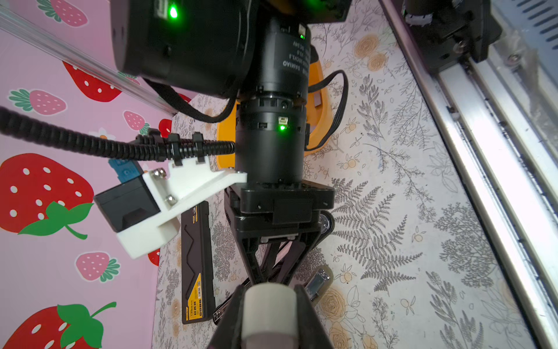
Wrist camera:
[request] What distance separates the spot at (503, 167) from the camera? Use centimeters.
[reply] Close to 20.7 centimeters.
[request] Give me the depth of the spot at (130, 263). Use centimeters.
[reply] It's about 56.8 centimeters away.
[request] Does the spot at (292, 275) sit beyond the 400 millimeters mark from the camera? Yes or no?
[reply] No.
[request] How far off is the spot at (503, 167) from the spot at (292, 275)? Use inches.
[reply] roughly 9.8 inches
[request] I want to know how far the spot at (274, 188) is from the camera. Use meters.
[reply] That's 0.124 meters.
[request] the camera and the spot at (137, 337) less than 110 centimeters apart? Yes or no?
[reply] Yes.
